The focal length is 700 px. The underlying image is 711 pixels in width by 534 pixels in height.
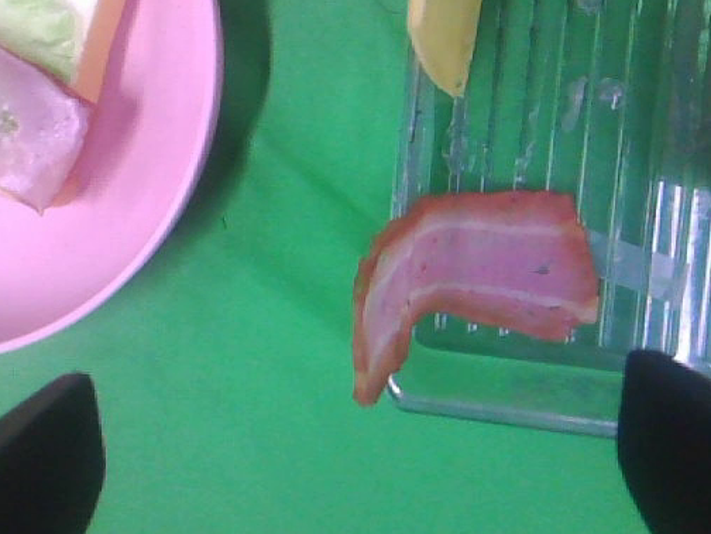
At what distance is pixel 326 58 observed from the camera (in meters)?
0.253

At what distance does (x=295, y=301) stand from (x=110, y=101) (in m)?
0.101

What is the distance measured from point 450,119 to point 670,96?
7.4 cm

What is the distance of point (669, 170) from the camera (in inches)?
9.49

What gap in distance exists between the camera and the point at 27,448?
0.317ft

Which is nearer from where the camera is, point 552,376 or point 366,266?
point 366,266

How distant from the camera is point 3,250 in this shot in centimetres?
26.8

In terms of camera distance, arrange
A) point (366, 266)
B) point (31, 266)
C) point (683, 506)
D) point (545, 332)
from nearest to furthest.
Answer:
point (683, 506) < point (366, 266) < point (545, 332) < point (31, 266)

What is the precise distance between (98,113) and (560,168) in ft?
0.554

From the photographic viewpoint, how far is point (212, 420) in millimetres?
271

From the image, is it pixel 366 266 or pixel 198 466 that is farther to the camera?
pixel 198 466

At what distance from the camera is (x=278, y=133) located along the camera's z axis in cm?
25.8

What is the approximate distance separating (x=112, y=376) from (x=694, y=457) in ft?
0.734

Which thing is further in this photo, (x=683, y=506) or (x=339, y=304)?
(x=339, y=304)

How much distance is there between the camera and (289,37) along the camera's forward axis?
25.4cm

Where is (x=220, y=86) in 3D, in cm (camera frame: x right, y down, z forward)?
(-4.6, -6.1, 23.6)

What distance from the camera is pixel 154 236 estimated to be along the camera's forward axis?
23.5 centimetres

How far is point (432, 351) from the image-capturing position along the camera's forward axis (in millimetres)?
258

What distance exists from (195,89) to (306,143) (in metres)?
0.044

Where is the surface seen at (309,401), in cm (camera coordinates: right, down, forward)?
(-1.7, 5.0, 26.5)

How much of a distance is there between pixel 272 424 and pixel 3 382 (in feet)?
0.355

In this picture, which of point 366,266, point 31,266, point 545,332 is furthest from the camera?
point 31,266

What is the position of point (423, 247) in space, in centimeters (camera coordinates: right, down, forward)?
(2.2, -0.6, 22.4)
